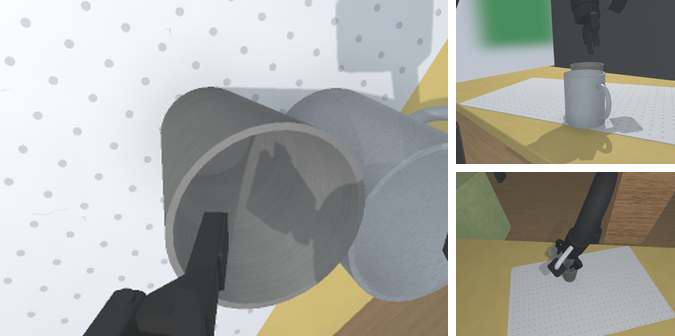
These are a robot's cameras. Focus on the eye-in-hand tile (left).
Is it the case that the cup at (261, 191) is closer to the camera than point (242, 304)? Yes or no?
no
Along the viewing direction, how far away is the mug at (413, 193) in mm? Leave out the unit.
273
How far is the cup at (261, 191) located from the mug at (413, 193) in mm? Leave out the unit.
104
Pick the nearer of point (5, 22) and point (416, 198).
point (5, 22)
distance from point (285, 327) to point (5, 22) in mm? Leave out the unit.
298
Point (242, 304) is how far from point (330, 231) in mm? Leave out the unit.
53
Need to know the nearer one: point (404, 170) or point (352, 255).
point (352, 255)
